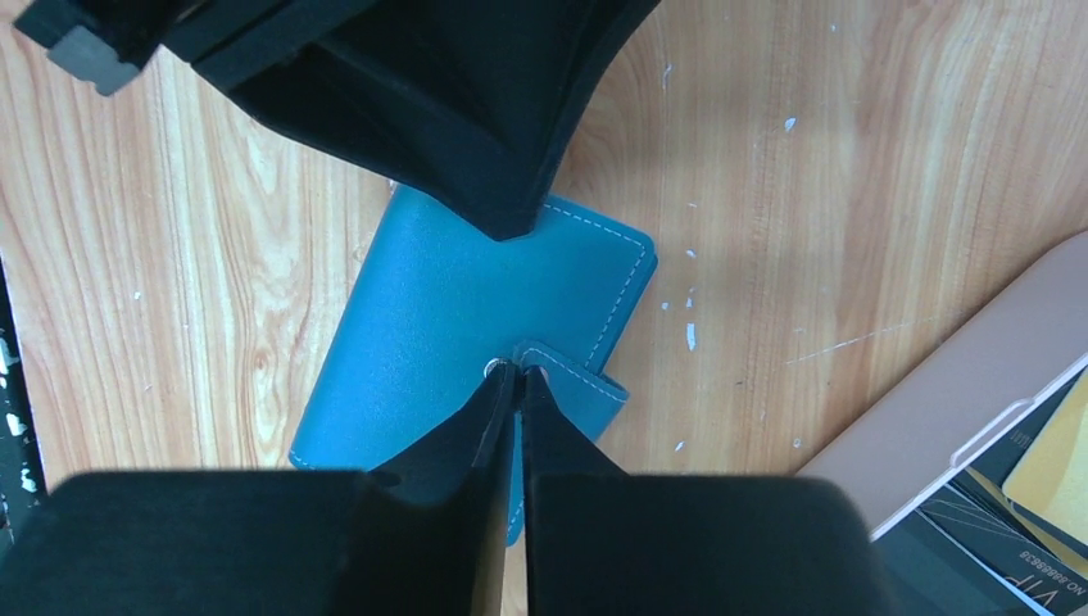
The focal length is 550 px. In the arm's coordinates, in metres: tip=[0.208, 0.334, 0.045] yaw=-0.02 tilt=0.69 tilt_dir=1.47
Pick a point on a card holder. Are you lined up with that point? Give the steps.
Card holder: at (466, 300)
Spot straight below the gripper: (515, 350)
Gap right in the picture: about -0.013 m
Gap up in the picture: about 0.020 m
Picture right, in the arm's axes = (cos(yaw), sin(yaw)) = (cos(-0.02), sin(-0.02)) = (1.000, -0.020)
Picture up, in the arm's axes = (-sin(yaw), cos(yaw)) = (0.020, 1.000)
Move = gap right * picture right + gap up * picture up = -0.013 * (1.000, -0.020) + 0.020 * (0.020, 1.000) = (-0.013, 0.020) m
Goal = tip + move = (0.208, 0.334) + (-0.013, 0.020) = (0.195, 0.354) m
Distance to move = sqrt((-0.013)^2 + 0.020^2) = 0.024 m
Lined up (within 0.02 m)? 0.024 >= 0.02, so no
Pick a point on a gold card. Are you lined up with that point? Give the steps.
Gold card: at (1045, 487)
Spot straight below the gripper: (515, 350)
Gap right in the picture: about 0.156 m
Gap up in the picture: about -0.036 m
Picture right, in the arm's axes = (cos(yaw), sin(yaw)) = (cos(-0.02), sin(-0.02)) = (1.000, -0.020)
Picture up, in the arm's axes = (-sin(yaw), cos(yaw)) = (0.020, 1.000)
Move = gap right * picture right + gap up * picture up = 0.156 * (1.000, -0.020) + (-0.036) * (0.020, 1.000) = (0.155, -0.039) m
Goal = tip + move = (0.208, 0.334) + (0.155, -0.039) = (0.363, 0.295) m
Distance to move = sqrt(0.155^2 + (-0.039)^2) = 0.160 m
Lined up (within 0.02 m)? 0.160 >= 0.02, so no
